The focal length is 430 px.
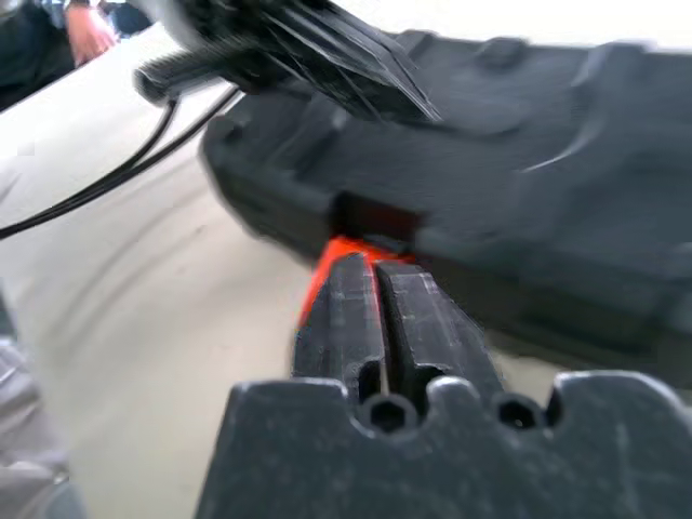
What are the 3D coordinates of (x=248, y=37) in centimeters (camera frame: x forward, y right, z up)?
(16.5, -3.6, 8.6)

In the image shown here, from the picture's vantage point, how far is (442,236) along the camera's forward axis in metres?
0.143

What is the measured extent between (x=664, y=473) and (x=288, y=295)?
176 millimetres

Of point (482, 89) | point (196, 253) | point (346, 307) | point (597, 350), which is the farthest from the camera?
point (196, 253)

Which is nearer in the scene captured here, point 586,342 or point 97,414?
point 586,342

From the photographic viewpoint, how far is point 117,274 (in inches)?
9.93

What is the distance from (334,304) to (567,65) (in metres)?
0.163

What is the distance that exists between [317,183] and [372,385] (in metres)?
0.115

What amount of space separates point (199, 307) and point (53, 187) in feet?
0.669

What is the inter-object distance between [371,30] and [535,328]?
0.404 feet

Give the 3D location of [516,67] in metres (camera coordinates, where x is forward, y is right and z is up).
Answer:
(0.180, 0.075, 0.082)

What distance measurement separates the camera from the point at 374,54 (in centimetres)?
15.3

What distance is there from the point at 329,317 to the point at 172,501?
0.137 meters

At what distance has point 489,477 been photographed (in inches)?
1.77

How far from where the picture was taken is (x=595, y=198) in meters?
0.138

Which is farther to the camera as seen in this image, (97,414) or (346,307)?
(97,414)

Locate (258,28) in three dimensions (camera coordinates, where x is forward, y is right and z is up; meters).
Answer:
(0.160, -0.031, 0.087)

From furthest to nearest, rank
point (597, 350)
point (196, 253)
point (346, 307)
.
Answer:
point (196, 253) → point (597, 350) → point (346, 307)

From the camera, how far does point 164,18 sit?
0.593 feet

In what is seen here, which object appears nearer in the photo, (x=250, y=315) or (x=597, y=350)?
(x=597, y=350)

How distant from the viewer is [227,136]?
0.637 feet

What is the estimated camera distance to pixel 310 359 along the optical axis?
2.62 inches

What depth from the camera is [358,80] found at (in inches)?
6.20
